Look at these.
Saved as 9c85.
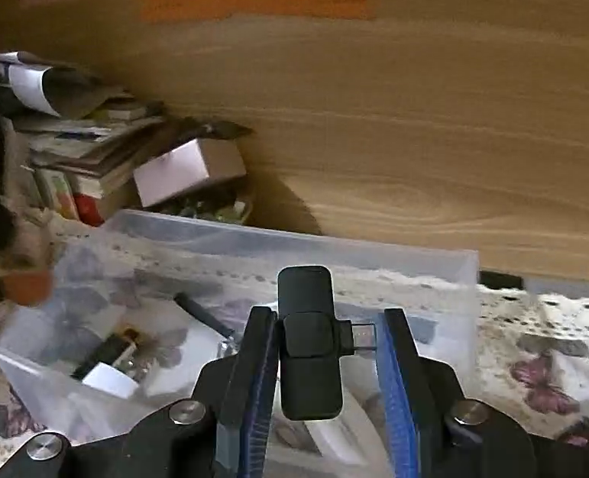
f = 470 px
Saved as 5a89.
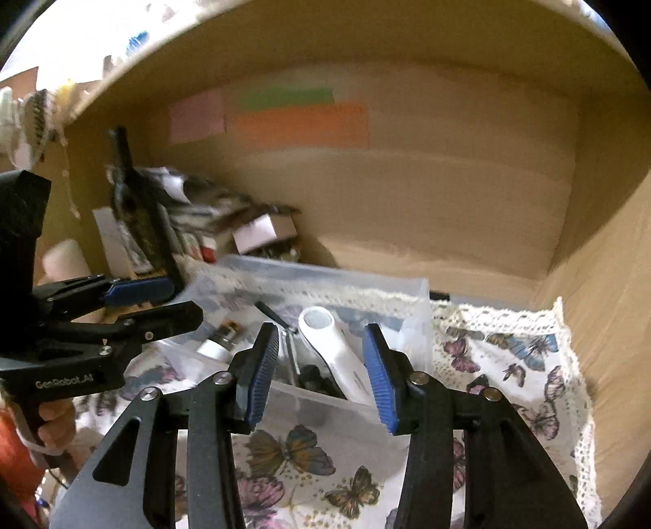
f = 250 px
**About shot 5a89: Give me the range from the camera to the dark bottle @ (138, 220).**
It's about 279 mm away.

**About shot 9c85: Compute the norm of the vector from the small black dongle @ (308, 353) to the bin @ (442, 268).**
That's roughly 204 mm.

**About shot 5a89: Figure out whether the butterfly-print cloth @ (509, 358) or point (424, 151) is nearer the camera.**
The closer one is the butterfly-print cloth @ (509, 358).

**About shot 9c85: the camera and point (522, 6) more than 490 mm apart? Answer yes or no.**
no

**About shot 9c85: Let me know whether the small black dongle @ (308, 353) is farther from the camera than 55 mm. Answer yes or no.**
yes

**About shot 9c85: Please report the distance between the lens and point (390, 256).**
The camera is 302 mm from point (390, 256).

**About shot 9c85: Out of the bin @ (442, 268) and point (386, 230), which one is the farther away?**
Looks like point (386, 230).

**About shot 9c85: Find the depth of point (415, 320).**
It's about 331 mm away.

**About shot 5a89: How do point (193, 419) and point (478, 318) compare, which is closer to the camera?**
Point (193, 419), it seems.

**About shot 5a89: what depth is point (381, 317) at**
Roughly 316 mm.

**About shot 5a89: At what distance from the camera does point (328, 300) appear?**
Point (328, 300) sits about 343 mm away.

